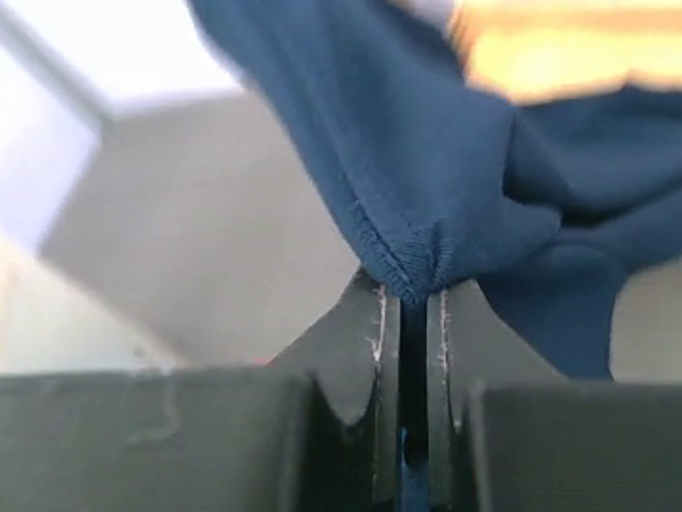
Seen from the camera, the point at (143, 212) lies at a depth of 975 mm.
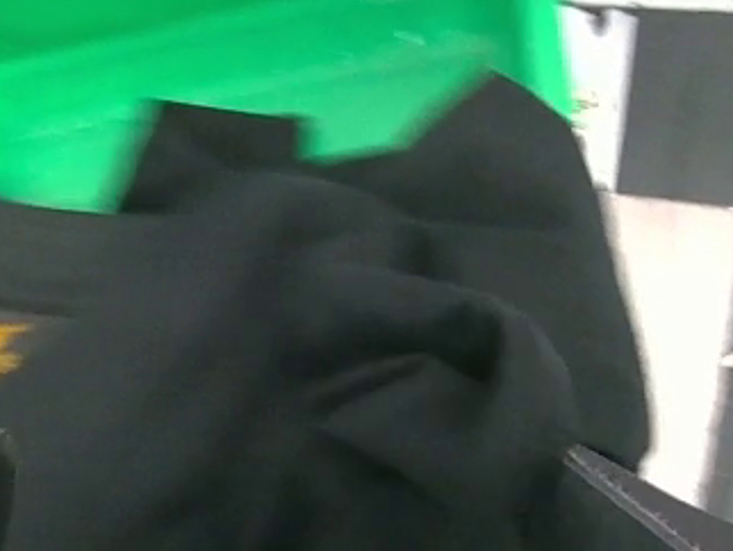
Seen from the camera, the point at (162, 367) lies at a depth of 201 mm.
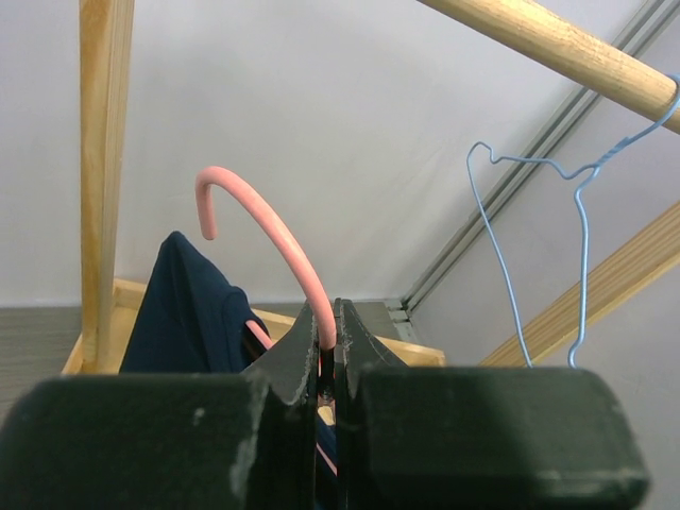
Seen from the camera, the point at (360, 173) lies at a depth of 598 mm.
